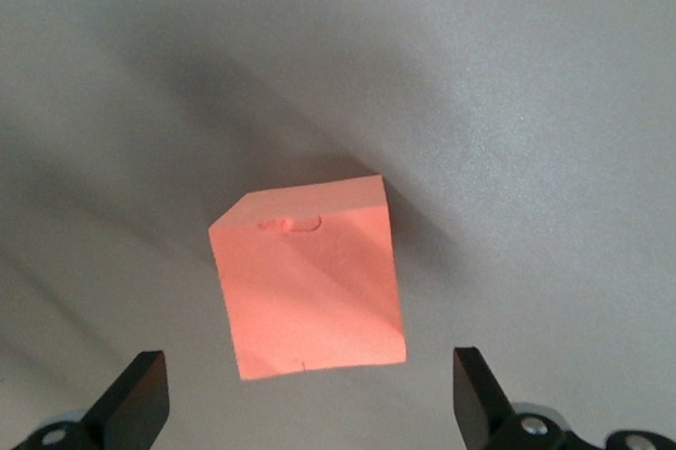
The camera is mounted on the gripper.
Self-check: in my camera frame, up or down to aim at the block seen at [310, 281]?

up

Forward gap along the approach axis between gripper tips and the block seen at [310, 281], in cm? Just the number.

0.7

